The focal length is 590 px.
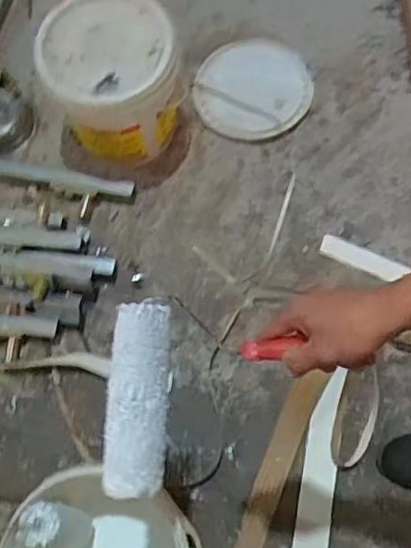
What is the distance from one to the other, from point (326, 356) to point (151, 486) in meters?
0.261

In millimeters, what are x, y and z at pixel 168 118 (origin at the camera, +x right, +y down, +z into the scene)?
(-85, -360, 1357)

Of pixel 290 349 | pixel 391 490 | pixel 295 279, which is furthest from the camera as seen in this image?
pixel 295 279

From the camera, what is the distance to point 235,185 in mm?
1385

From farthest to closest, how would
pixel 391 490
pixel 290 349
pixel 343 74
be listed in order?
pixel 343 74 → pixel 391 490 → pixel 290 349

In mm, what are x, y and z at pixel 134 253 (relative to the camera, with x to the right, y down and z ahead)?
(-158, -47, 1316)

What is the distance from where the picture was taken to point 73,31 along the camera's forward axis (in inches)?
47.27

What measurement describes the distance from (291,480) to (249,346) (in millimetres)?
678

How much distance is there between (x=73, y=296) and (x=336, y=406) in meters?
0.589

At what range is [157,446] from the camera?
667 millimetres

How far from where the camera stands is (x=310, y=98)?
1.439 m

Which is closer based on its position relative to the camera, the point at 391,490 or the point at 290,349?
the point at 290,349

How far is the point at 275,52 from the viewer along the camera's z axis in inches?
57.76

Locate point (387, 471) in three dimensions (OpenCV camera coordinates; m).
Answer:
(0.350, 0.380, 1.164)

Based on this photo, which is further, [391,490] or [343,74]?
[343,74]

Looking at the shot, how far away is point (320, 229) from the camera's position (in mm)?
1347

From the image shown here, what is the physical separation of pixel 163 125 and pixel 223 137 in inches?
6.00

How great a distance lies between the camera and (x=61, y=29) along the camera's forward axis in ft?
3.914

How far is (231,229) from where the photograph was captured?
1.343 m

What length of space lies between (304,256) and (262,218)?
137 millimetres

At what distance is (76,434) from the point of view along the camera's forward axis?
120.8cm

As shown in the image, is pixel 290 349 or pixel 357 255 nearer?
pixel 290 349

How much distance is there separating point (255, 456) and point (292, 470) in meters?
0.077
